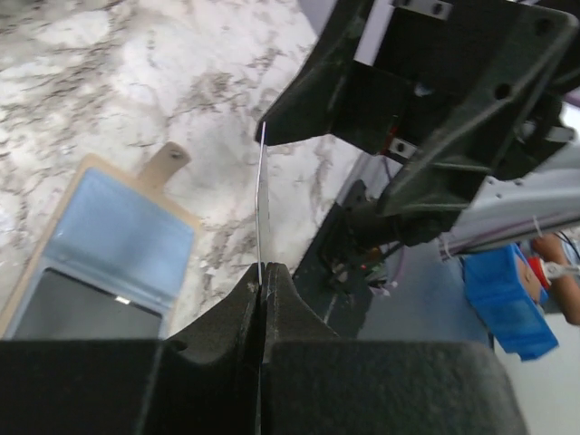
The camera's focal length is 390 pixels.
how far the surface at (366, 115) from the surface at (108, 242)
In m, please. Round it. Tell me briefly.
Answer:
Roughly 0.19 m in a straight line.
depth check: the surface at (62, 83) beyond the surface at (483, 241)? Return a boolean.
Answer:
False
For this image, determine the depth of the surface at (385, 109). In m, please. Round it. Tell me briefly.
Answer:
Somewhere near 0.25 m.
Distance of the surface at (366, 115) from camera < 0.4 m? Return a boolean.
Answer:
True
